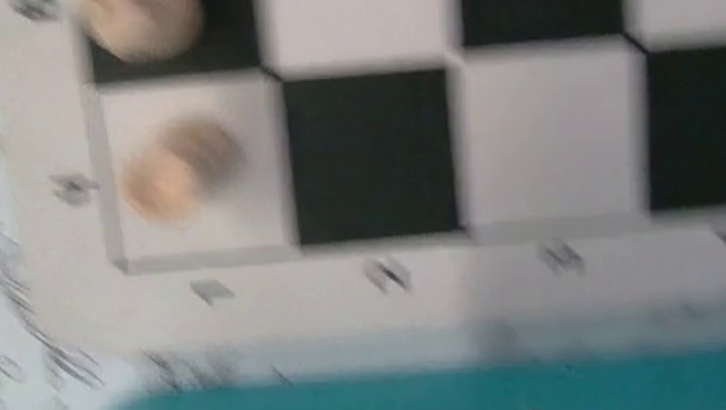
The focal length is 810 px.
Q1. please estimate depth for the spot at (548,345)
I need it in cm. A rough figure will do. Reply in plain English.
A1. The camera is separated from the spot at (548,345) by 18 centimeters.

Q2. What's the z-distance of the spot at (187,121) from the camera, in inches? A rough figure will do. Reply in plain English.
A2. The depth of the spot at (187,121) is 7 inches.

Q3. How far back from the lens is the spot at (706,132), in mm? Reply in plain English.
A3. The camera sees the spot at (706,132) at a depth of 167 millimeters.

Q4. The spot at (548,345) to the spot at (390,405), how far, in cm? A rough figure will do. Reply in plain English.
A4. The distance separating the spot at (548,345) and the spot at (390,405) is roughly 4 centimeters.

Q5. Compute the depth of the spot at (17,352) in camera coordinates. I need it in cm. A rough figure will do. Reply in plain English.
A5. Looking through the camera, the spot at (17,352) is about 18 centimeters away.

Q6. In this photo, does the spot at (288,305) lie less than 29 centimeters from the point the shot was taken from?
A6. Yes.

